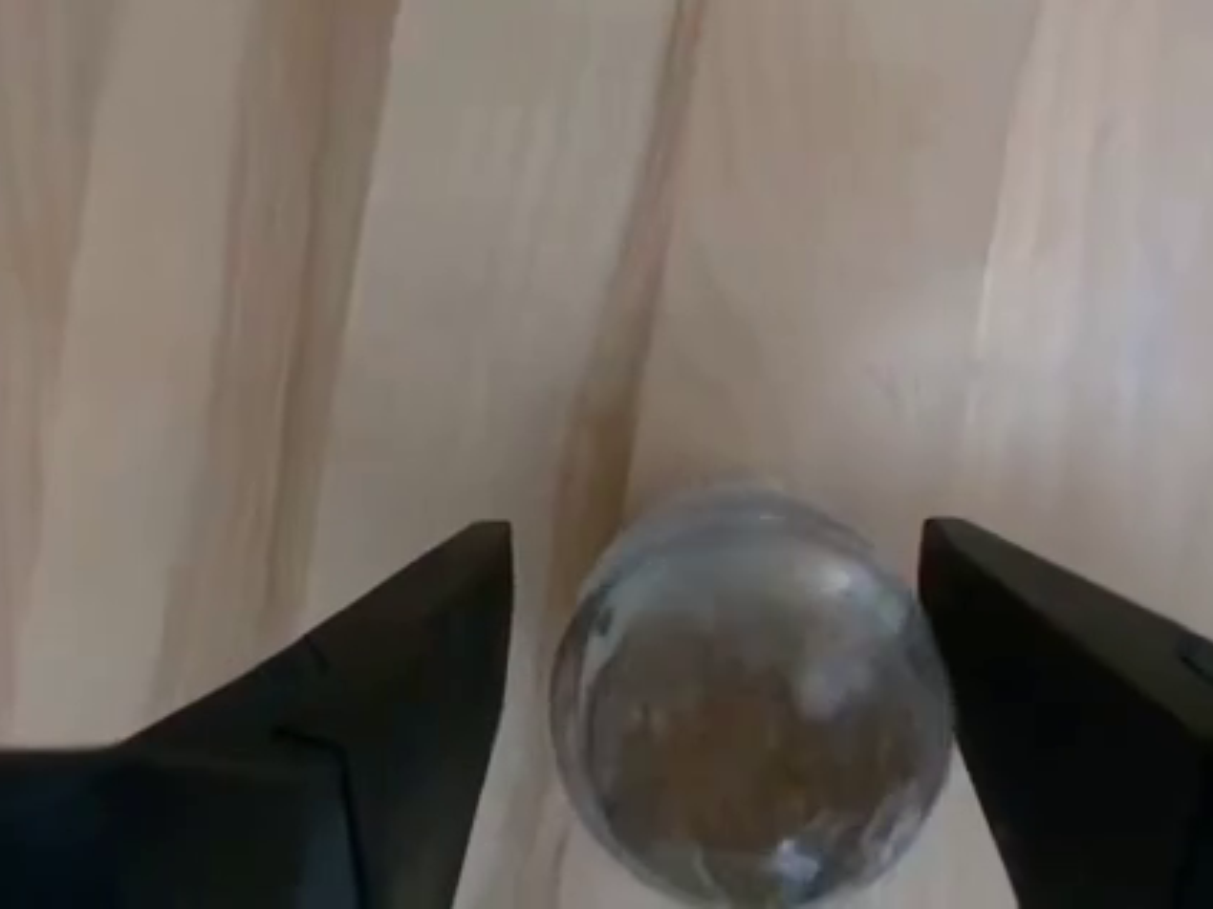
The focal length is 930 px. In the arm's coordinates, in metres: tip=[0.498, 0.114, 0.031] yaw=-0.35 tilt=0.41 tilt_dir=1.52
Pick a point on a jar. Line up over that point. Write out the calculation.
Jar: pixel (752, 695)
Going straight down, the gripper lands at: (715, 554)
Error right in the image: about 0.004 m
Error up in the image: about -0.010 m
Image right, in the arm's axes = (cos(yaw), sin(yaw)) = (cos(-0.35), sin(-0.35)) = (0.939, -0.343)
Image up, in the arm's axes = (-sin(yaw), cos(yaw)) = (0.343, 0.939)
Move = error right * image right + error up * image up = 0.004 * (0.939, -0.343) + (-0.010) * (0.343, 0.939) = (0.000, -0.011) m
Goal = tip + move = (0.498, 0.114) + (0.000, -0.011) = (0.498, 0.103) m
Distance to move = sqrt(0.000^2 + (-0.011)^2) = 0.011 m
Lined up already (within 0.02 m)? 0.011 < 0.02, so yes
